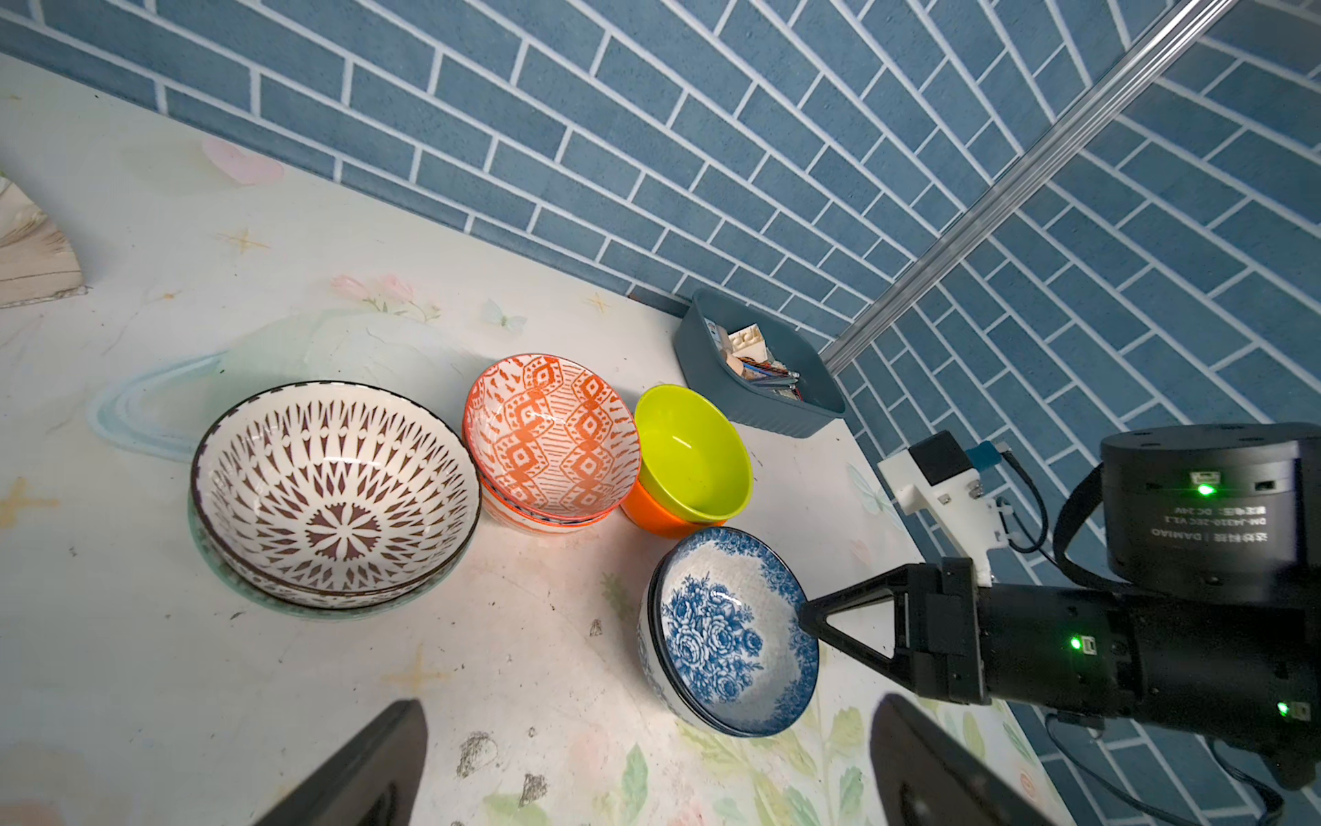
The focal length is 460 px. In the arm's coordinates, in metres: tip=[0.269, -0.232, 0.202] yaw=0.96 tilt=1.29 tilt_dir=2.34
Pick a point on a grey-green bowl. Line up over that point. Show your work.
Grey-green bowl: pixel (237, 584)
Where the gripper would land: (414, 822)
Error right in the image ~ -0.101 m
Error up in the image ~ 0.060 m
Image right, in the arm's axes = (cos(yaw), sin(yaw)) = (cos(0.96), sin(0.96)) = (0.574, 0.819)
Image up, in the arm's axes = (-sin(yaw), cos(yaw)) = (-0.819, 0.574)
Move = error right * image right + error up * image up = -0.101 * (0.574, 0.819) + 0.060 * (-0.819, 0.574) = (-0.107, -0.048) m
Goal = tip + move = (0.269, -0.232) + (-0.107, -0.048) = (0.162, -0.280) m
Length of the move = sqrt((-0.107)**2 + (-0.048)**2) = 0.117 m
Lined up before moving (within 0.02 m)? 0.117 >= 0.02, so no
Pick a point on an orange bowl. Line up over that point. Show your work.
Orange bowl: pixel (658, 519)
Where the gripper would land: (414, 822)
Error right in the image ~ 0.108 m
Error up in the image ~ 0.171 m
Image right, in the arm's axes = (cos(yaw), sin(yaw)) = (cos(0.96), sin(0.96)) = (0.574, 0.819)
Image up, in the arm's axes = (-sin(yaw), cos(yaw)) = (-0.819, 0.574)
Move = error right * image right + error up * image up = 0.108 * (0.574, 0.819) + 0.171 * (-0.819, 0.574) = (-0.078, 0.187) m
Goal = tip + move = (0.269, -0.232) + (-0.078, 0.187) = (0.191, -0.045) m
Length of the move = sqrt((-0.078)**2 + 0.187**2) = 0.203 m
Lined up before moving (within 0.02 m)? 0.203 >= 0.02, so no
